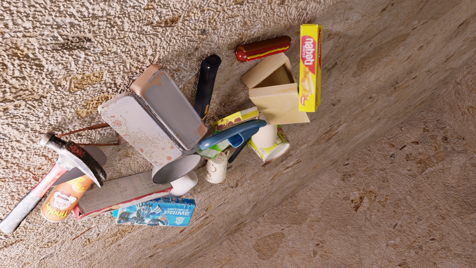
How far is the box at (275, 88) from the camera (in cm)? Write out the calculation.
Opposite edges: (265, 57), (289, 124)
Physical size across the view ≈ 19.6 cm
Size in the image = sqrt((289 - 265)^2 + (124 - 57)^2) = 71 px
Focal length ≈ 340 px
Distance = focal length * physical size / size in the image = 340 * 19.6 / 71 = 93.9 cm
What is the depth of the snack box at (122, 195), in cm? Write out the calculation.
Opposite edges: (73, 211), (170, 183)
Physical size across the view ≈ 27.6 cm
Size in the image = sqrt((170 - 73)^2 + (211 - 183)^2) = 101 px
Distance = focal length * physical size / size in the image = 340 * 27.6 / 101 = 92.9 cm
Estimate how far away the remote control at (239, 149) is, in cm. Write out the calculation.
Opposite edges: (248, 139), (228, 163)
Physical size across the view ≈ 10.8 cm
Size in the image = sqrt((248 - 228)^2 + (163 - 139)^2) = 31 px
Distance = focal length * physical size / size in the image = 340 * 10.8 / 31 = 118.5 cm
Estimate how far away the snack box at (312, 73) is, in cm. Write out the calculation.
Opposite edges: (311, 24), (309, 112)
Physical size across the view ≈ 21.3 cm
Size in the image = sqrt((311 - 309)^2 + (112 - 24)^2) = 88 px
Distance = focal length * physical size / size in the image = 340 * 21.3 / 88 = 82.3 cm
